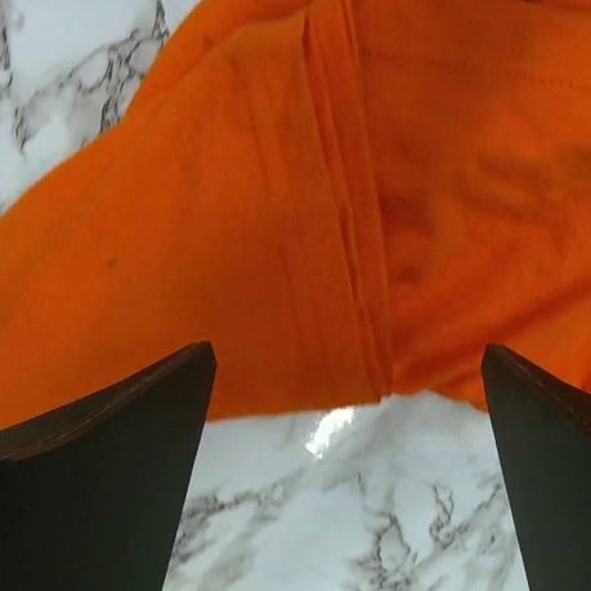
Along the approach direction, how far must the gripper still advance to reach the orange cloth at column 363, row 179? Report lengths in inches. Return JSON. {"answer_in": 2}
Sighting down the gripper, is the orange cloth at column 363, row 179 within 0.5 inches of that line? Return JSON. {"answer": false}
